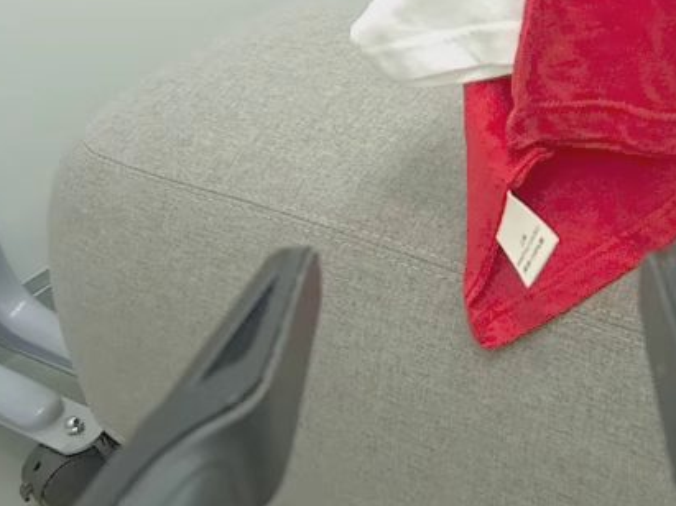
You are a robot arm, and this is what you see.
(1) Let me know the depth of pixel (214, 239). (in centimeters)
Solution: 44.9 centimeters.
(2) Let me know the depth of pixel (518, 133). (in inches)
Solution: 13.3 inches.
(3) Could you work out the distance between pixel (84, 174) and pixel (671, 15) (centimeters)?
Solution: 35.8 centimeters.
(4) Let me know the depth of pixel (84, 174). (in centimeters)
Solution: 51.4 centimeters.
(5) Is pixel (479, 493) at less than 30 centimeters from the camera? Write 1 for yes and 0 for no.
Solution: 0
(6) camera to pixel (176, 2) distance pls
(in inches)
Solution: 35.4 inches.
